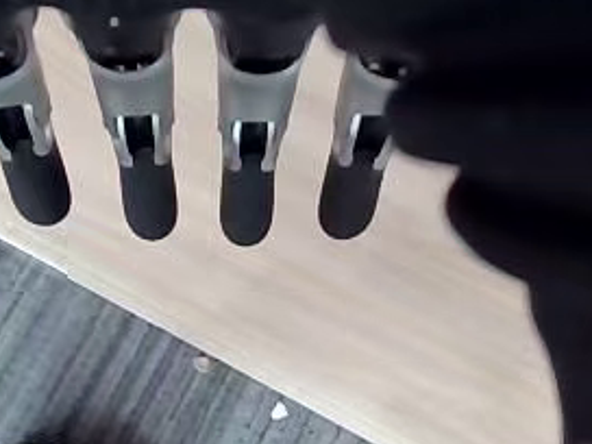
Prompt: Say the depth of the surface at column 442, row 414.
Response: about 56.1cm

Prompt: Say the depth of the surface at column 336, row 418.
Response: about 57.6cm

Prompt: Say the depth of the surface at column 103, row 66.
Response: about 14.6cm

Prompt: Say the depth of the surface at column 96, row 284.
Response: about 56.9cm

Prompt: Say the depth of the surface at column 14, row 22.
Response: about 10.4cm

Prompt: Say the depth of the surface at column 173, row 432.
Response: about 55.7cm

